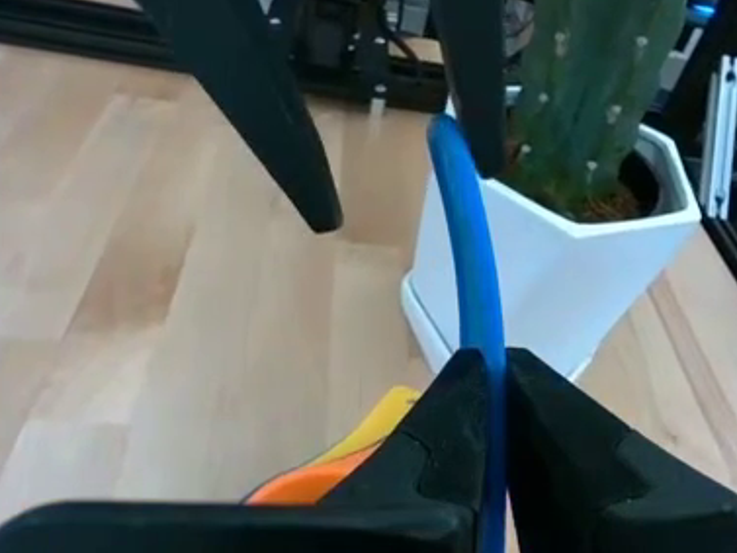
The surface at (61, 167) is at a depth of eighteen inches.
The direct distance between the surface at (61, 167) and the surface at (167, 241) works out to four inches.
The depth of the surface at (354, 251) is seventeen inches.
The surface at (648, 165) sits thirteen inches from the camera.
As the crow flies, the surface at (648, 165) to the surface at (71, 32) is twenty inches.
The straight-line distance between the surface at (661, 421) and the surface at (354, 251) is nine inches.
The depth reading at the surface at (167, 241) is seventeen inches.
